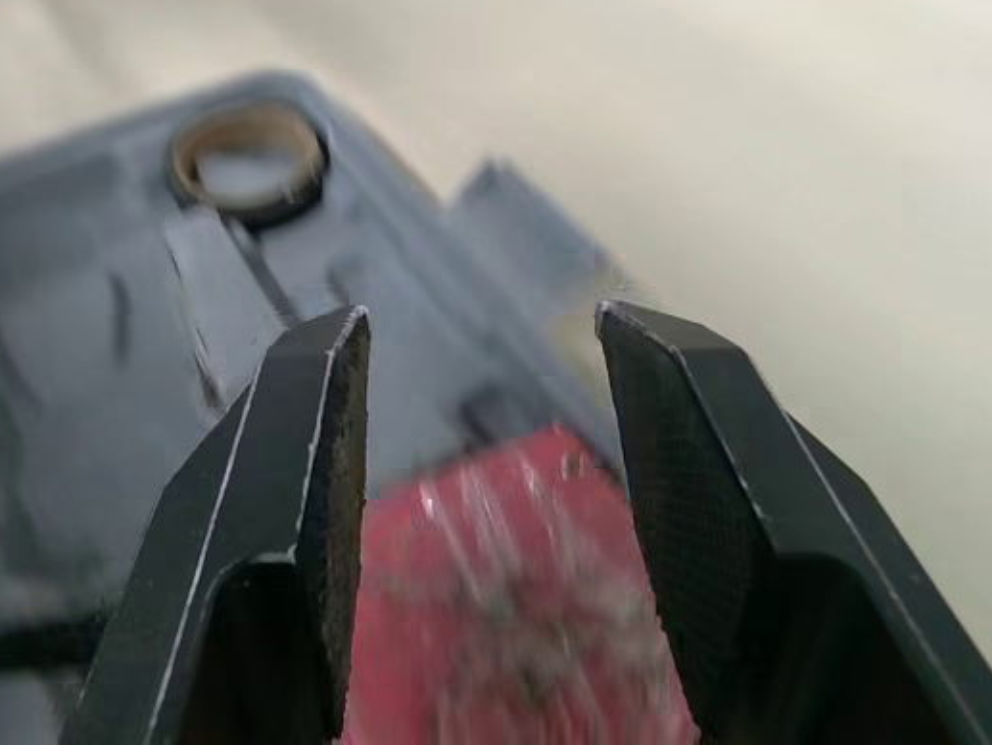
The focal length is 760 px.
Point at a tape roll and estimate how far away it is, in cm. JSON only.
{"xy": [259, 129], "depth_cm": 22.8}
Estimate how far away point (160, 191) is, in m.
0.213
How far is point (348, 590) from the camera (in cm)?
7.4
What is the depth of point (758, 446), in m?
0.065
